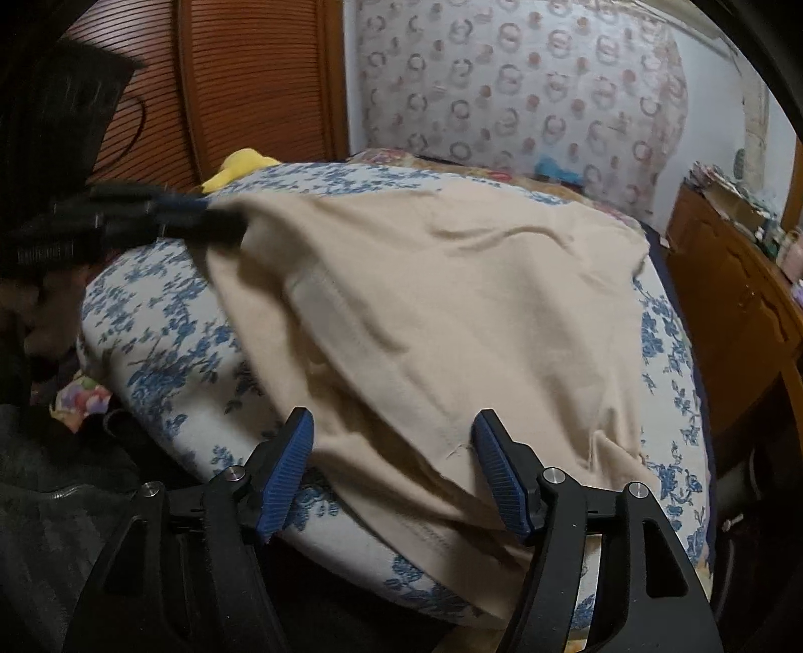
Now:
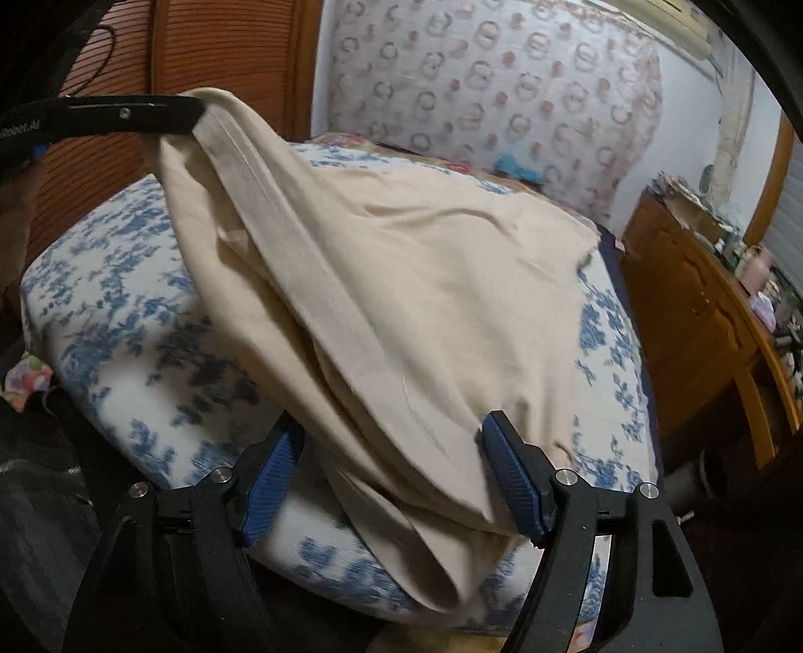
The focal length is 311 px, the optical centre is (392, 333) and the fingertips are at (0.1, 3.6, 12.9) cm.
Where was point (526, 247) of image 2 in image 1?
[584, 260]
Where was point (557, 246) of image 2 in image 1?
[612, 256]
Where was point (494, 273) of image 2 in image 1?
[557, 291]
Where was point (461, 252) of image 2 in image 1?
[529, 273]
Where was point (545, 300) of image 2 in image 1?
[607, 313]
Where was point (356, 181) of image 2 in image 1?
[416, 201]
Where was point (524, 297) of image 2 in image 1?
[587, 313]
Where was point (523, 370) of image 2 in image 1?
[603, 384]
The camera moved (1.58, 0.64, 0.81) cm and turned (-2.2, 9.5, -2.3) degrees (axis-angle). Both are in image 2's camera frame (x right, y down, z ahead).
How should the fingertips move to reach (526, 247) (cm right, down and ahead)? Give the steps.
Match in image 1: (584, 260)
Lens distortion: too large to triangulate
Depth by eye ≈ 22.4 cm
Right of the camera ≈ 10.6 cm
Down from the camera ≈ -6.8 cm
Offset = (right, down, depth) − fingertips = (10.6, -6.8, 22.4) − (0.1, 3.6, 12.9) = (10.5, -10.4, 9.5) cm
Would closing now pinch that exact spot? no
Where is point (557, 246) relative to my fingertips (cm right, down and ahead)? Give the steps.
Match in image 1: (612, 256)
Lens distortion: too large to triangulate
Depth by eye ≈ 24.2 cm
Right of the camera ≈ 14.7 cm
Down from the camera ≈ -7.7 cm
Offset = (right, down, depth) − fingertips = (14.7, -7.7, 24.2) − (0.1, 3.6, 12.9) = (14.6, -11.3, 11.3) cm
Would closing now pinch that exact spot? no
